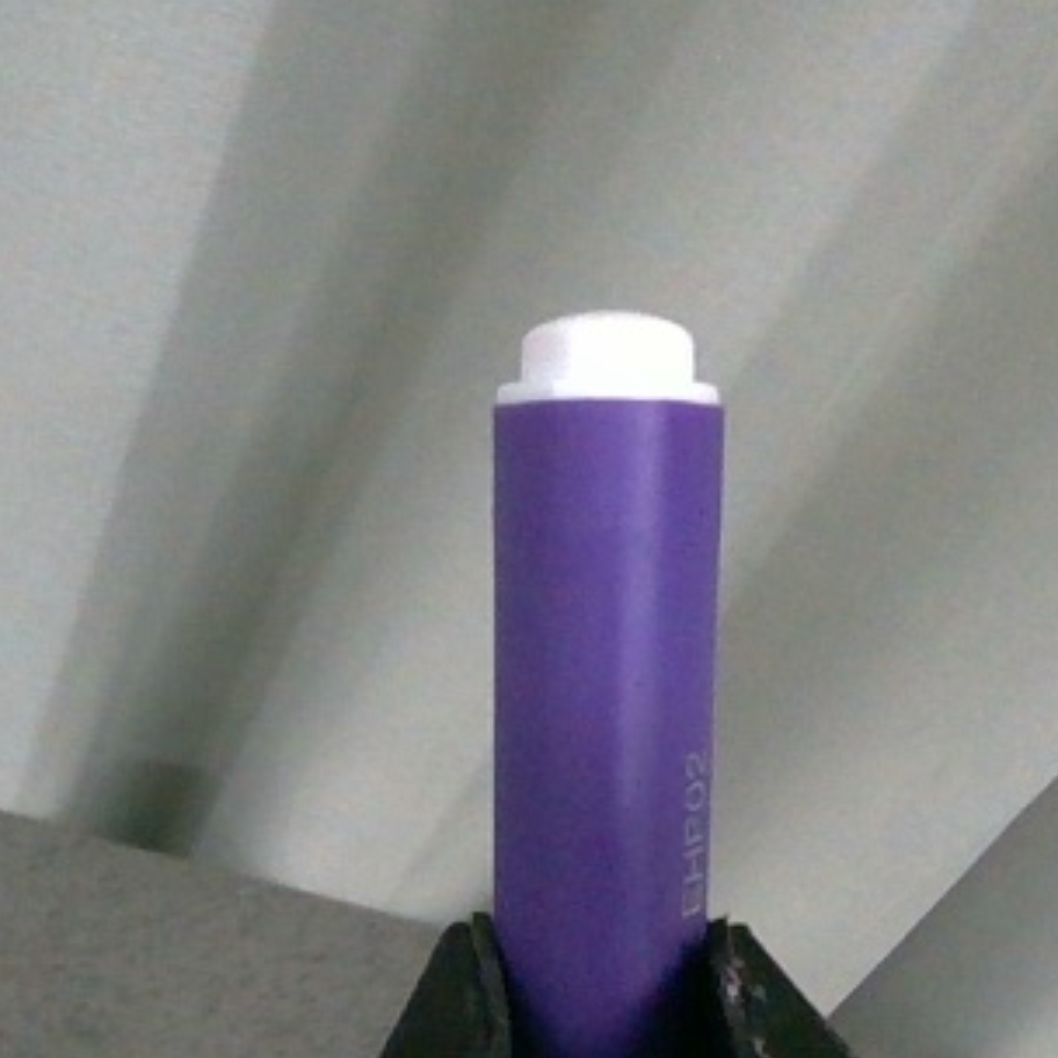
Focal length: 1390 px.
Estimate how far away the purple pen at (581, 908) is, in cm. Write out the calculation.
Actual size ~ 1.4 cm
Edge pixels: (494, 908), (703, 908)
Size in the image = 703 - 494 = 209 px
Depth = focal length * actual size / size in the image = 1390 * 1.4 / 209 = 9.3 cm
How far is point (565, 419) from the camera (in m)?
0.087
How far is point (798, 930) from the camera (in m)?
0.484
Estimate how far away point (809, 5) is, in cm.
29.2
